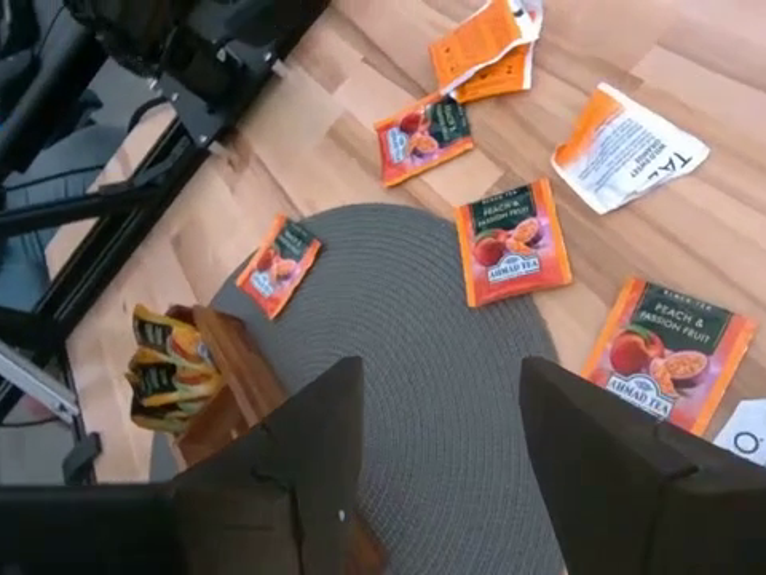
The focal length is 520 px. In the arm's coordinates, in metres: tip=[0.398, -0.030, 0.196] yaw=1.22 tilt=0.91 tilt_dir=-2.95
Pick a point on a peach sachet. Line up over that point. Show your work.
Peach sachet: at (666, 353)
Going straight down, the gripper lands at: (633, 448)
Offset right in the image ≈ 0.024 m
Offset up in the image ≈ 0.046 m
Image right, in the arm's axes = (cos(yaw), sin(yaw)) = (cos(1.22), sin(1.22)) = (0.344, 0.939)
Image up, in the arm's axes = (-sin(yaw), cos(yaw)) = (-0.939, 0.344)
Move = offset right × image right + offset up × image up = 0.024 × (0.344, 0.939) + 0.046 × (-0.939, 0.344) = (-0.035, 0.038) m
Goal = tip + move = (0.398, -0.030) + (-0.035, 0.038) = (0.363, 0.008) m
Length of the move = √((-0.035)² + 0.038²) = 0.052 m
Lined up already (within 0.02 m)? 0.052 ≥ 0.02, so no
